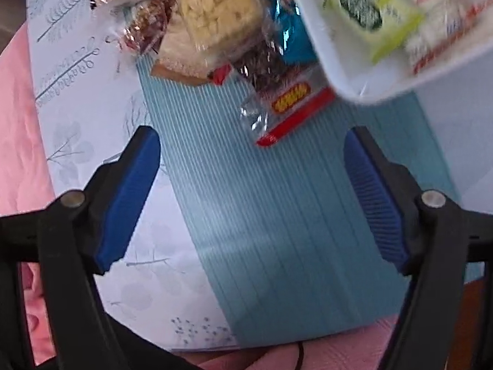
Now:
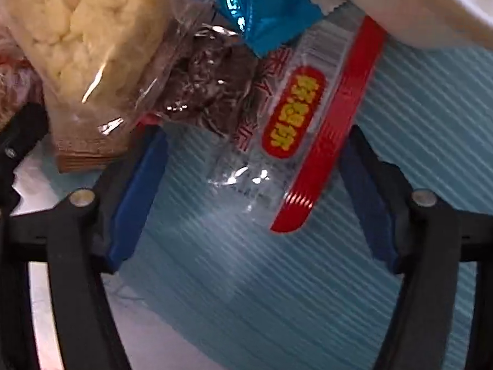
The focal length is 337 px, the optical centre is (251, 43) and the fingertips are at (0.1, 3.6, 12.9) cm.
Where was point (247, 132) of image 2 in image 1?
[267, 96]
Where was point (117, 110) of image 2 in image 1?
[216, 57]
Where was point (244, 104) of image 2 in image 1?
[273, 84]
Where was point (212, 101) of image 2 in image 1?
[260, 76]
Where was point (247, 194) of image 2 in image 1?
[254, 122]
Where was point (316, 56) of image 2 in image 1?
[312, 78]
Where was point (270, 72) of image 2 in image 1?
[290, 75]
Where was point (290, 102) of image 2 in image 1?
[291, 93]
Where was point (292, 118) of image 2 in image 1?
[288, 99]
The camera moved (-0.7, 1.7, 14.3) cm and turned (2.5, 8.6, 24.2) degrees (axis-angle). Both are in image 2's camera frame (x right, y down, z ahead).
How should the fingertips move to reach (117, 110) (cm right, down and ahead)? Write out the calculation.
Same point in image 1: (216, 57)
Lens distortion: too large to triangulate
Depth ≈ 11.6 cm
Right of the camera ≈ -5.0 cm
Down from the camera ≈ 2.5 cm
From the fingertips = (right, down, depth) - fingertips = (-5.0, 2.5, 11.6) - (0.1, 3.6, 12.9) = (-5.1, -1.1, -1.3) cm
Would closing now pinch that exact spot? no
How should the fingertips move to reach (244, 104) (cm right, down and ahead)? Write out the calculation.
Same point in image 1: (273, 84)
Lens distortion: too large to triangulate
Depth ≈ 11.9 cm
Right of the camera = (x - centre x) × depth / focal length = (244 - 251) × 11.9 / 337 = -0.2 cm
Down from the camera = (y - centre y) × depth / focal length = (104 - 43) × 11.9 / 337 = 2.2 cm
From the fingertips = (right, down, depth) - fingertips = (-0.2, 2.2, 11.9) - (0.1, 3.6, 12.9) = (-0.3, -1.4, -1.0) cm
Would closing now pinch that exact spot? maybe
